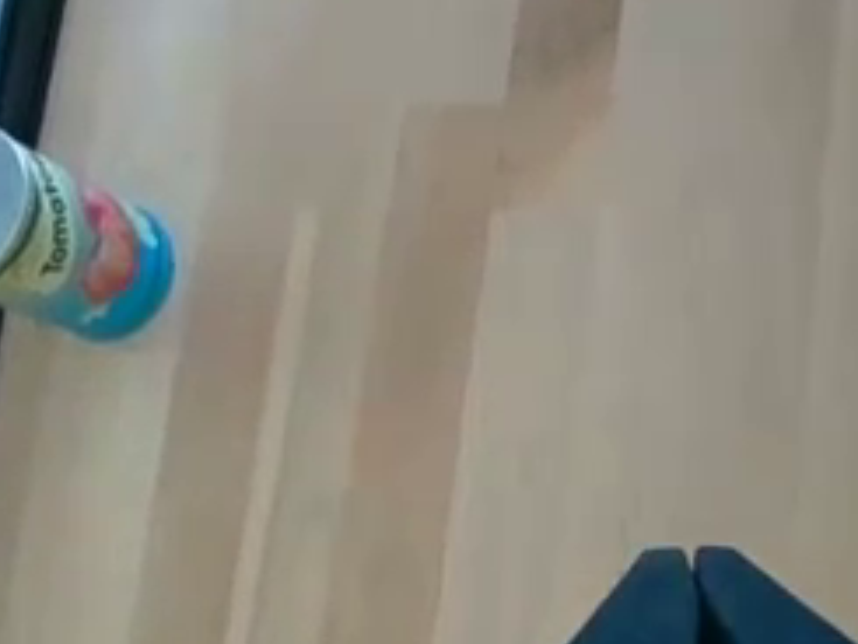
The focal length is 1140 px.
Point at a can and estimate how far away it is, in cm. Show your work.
Location: (1, 232)
Edges: (5, 306), (53, 164)
Apparent size = sqrt((53 - 5)^2 + (306 - 164)^2) = 150 px
Actual size ≈ 6.1 cm
Distance from the camera = focal length * actual size / apparent size = 1140 * 6.1 / 150 = 46.4 cm
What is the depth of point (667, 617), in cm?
8.7
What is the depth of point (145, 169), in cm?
54.3
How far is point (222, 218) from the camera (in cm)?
52.8
